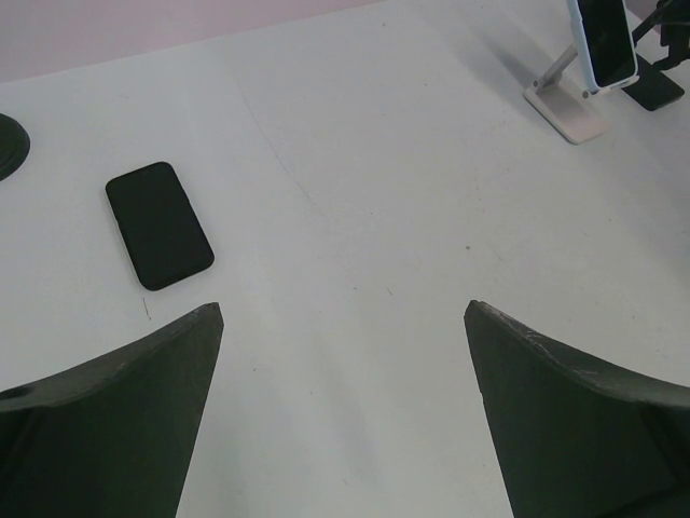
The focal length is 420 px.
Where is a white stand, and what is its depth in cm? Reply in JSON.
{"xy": [552, 94], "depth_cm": 58.6}
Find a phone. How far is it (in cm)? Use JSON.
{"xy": [164, 236], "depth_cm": 43.3}
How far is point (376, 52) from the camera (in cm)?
61.5
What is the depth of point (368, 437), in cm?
36.2
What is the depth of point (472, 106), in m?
0.571
